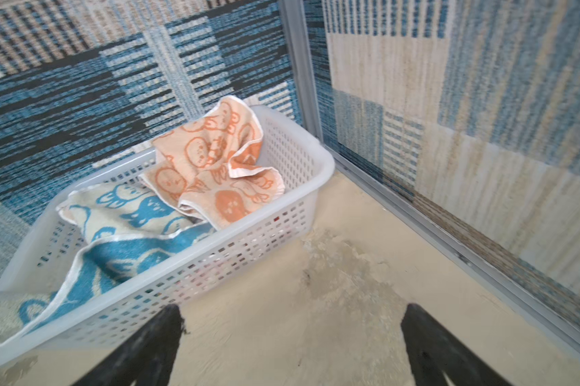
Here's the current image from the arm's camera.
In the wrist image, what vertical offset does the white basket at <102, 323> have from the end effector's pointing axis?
down 11.7 cm
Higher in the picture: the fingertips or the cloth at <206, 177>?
the cloth at <206, 177>
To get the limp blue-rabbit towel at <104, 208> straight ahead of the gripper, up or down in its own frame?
down
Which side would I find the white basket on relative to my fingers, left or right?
left
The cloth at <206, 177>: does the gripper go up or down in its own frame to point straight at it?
down
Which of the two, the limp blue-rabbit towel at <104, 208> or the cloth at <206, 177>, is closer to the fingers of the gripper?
the cloth
